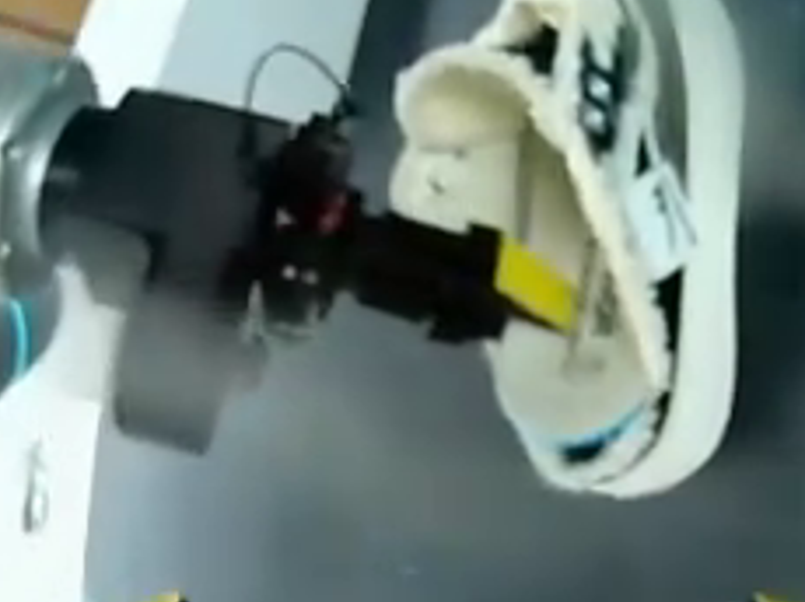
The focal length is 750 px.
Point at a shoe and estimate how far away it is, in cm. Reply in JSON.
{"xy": [579, 134], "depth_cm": 22.0}
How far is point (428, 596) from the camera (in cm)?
35.6
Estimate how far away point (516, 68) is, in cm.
22.2
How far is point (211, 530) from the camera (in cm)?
52.0
